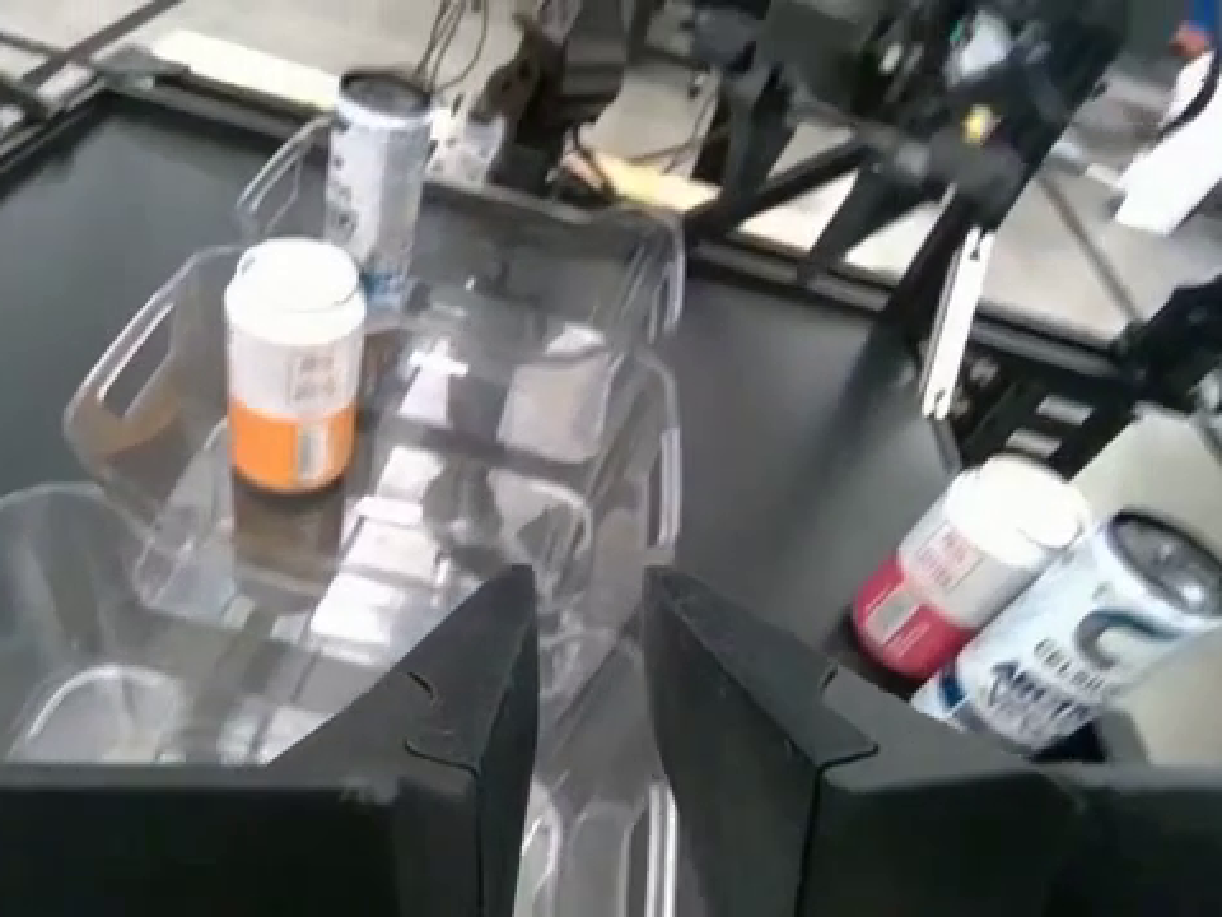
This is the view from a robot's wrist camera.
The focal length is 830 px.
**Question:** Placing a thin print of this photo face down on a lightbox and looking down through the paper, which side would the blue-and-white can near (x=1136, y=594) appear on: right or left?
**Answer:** Left

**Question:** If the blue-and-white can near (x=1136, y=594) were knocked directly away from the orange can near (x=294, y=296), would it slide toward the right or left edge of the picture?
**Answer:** Right

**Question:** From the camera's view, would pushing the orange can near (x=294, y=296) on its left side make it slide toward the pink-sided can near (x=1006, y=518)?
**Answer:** Yes

